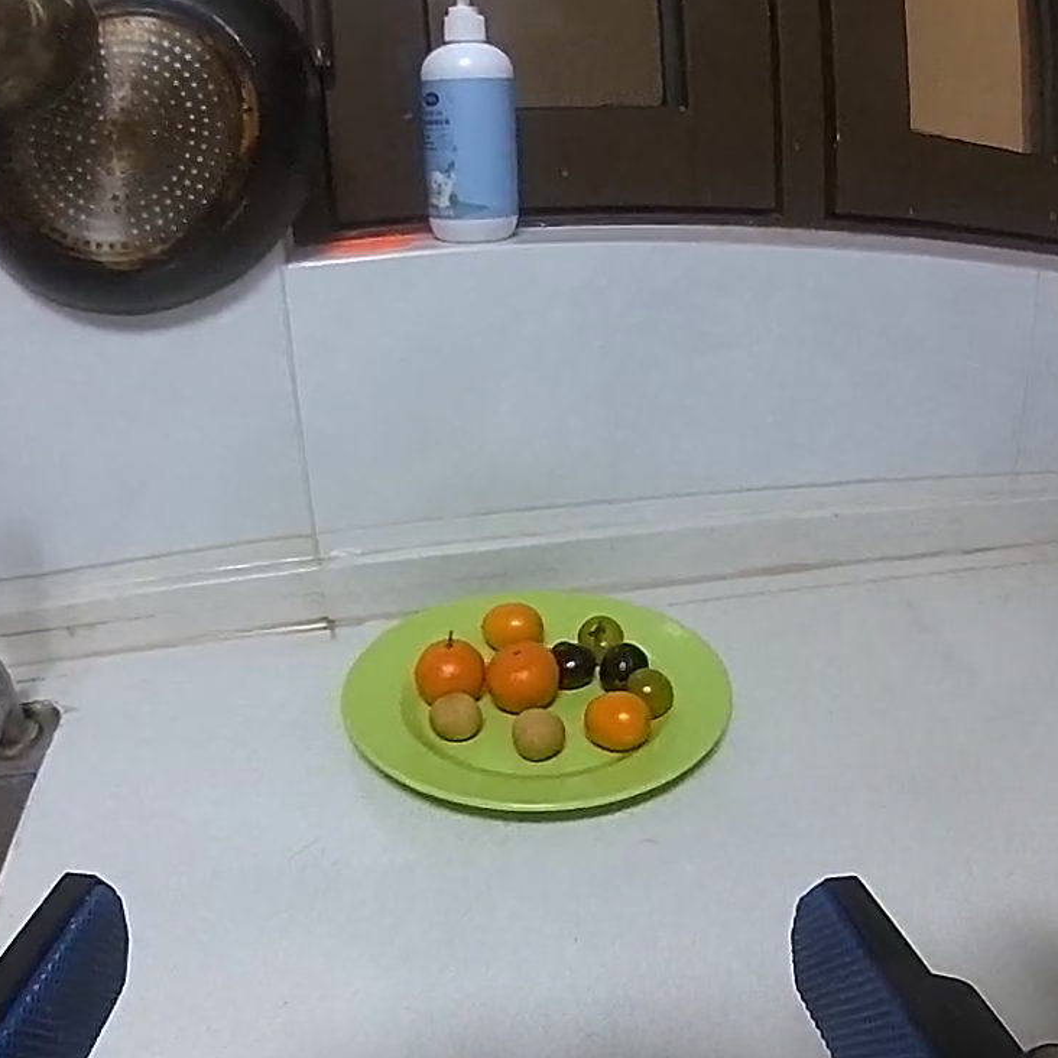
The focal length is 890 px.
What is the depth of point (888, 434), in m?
0.615
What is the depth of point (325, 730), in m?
0.502
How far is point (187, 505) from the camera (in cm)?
57.2
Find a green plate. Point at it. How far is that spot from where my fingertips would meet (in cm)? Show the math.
Where the fingertips would meet: at (457, 871), depth ≈ 13.1 cm
Green plate: at (665, 765), depth ≈ 43.2 cm
Forward = object depth - fingertip depth = 43.2 - 13.1 = 30.1 cm
Right of the fingertips ≈ 10.3 cm
Down from the fingertips ≈ 2.7 cm
Straight-line distance = √(forward² + right² + down²) = √(30.1² + 10.3² + 2.7²) = 31.9 cm
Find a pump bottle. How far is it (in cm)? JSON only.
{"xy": [471, 123], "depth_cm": 47.9}
